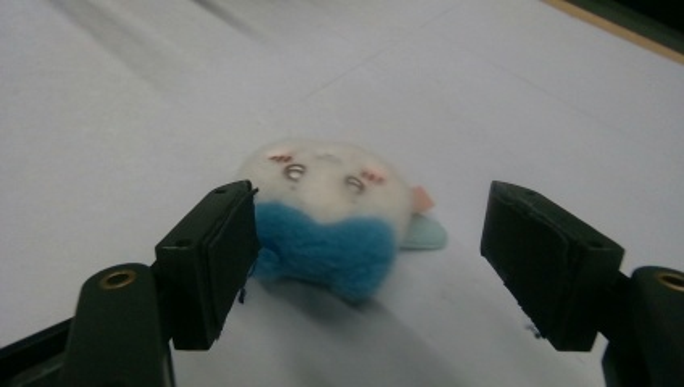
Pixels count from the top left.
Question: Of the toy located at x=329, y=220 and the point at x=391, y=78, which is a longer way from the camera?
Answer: the point at x=391, y=78

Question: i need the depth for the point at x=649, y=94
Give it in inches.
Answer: 10.3 inches

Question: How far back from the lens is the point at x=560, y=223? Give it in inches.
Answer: 2.9 inches

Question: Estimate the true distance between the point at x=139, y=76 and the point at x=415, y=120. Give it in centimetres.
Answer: 14.8 centimetres

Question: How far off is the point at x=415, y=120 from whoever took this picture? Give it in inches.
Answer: 7.8 inches

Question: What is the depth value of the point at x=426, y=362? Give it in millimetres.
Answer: 122 millimetres

